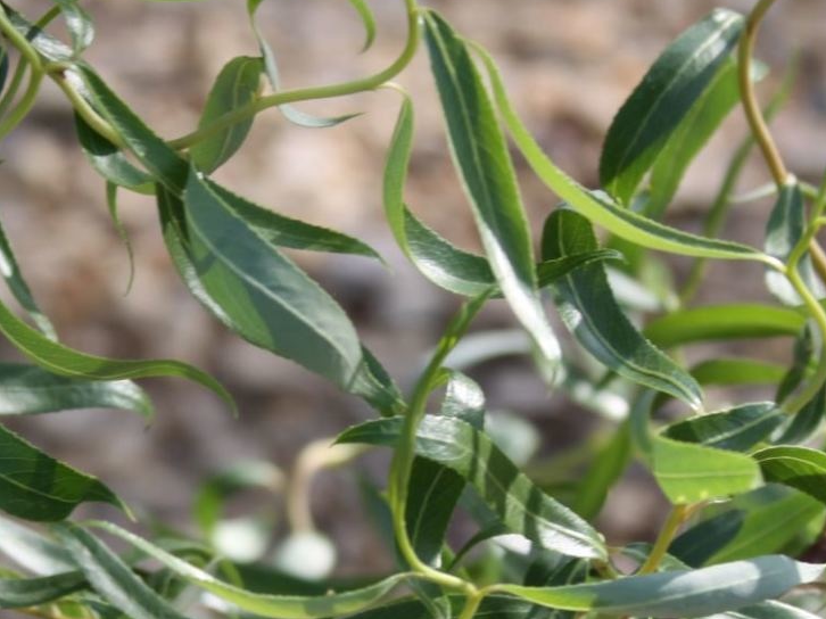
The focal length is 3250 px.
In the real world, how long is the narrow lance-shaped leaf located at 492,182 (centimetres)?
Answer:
~6.7 cm
